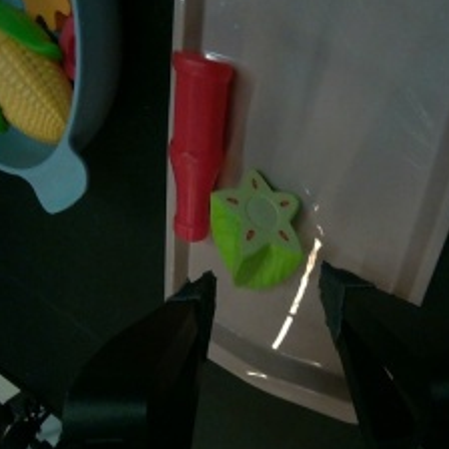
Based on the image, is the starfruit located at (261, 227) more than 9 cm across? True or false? False
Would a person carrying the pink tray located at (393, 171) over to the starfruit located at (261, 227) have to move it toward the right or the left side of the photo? Left
